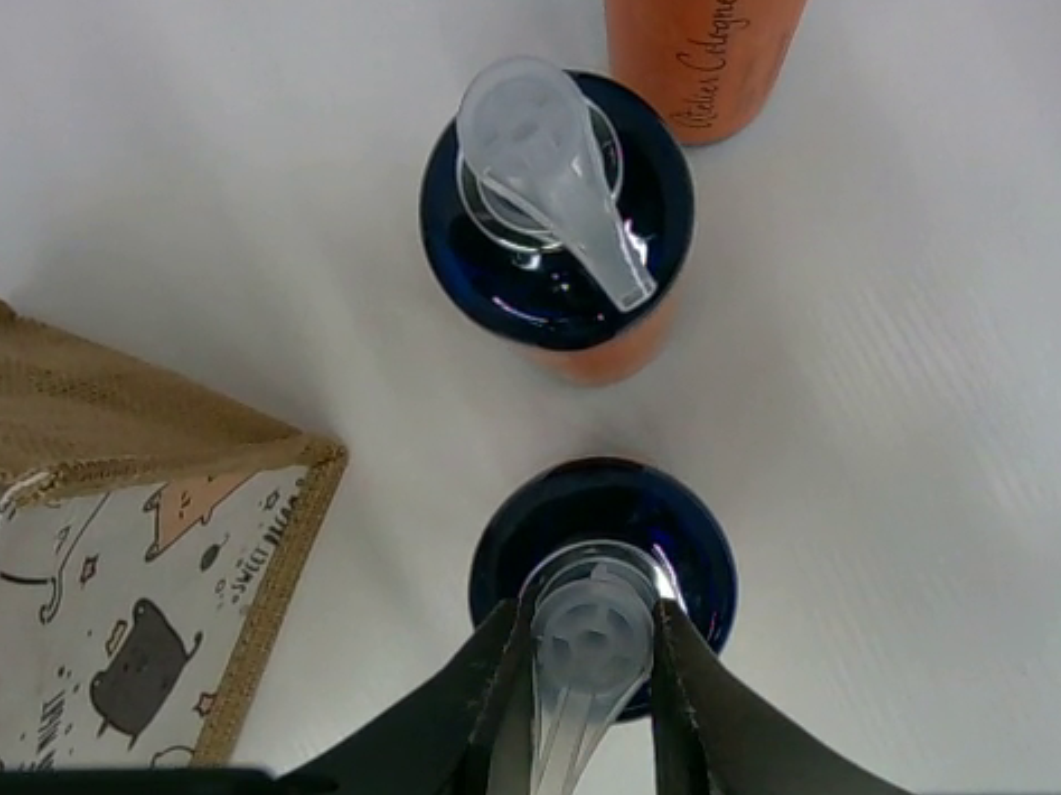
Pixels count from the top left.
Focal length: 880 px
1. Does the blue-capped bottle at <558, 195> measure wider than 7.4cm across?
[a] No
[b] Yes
[a] No
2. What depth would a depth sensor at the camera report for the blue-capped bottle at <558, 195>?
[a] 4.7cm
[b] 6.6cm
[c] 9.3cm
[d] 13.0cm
[d] 13.0cm
